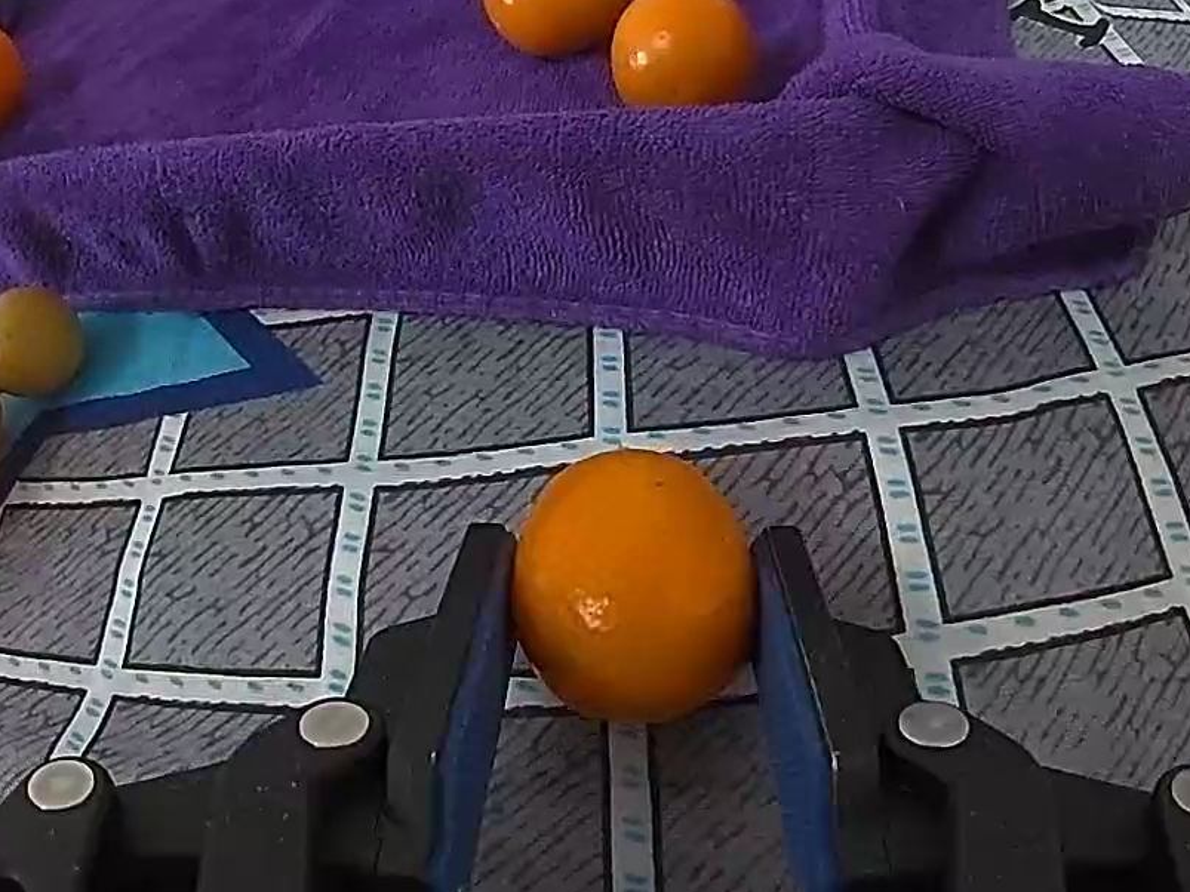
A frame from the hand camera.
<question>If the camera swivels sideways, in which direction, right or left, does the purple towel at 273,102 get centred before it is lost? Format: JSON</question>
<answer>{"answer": "left"}</answer>
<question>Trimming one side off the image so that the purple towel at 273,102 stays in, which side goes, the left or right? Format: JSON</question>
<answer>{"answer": "right"}</answer>
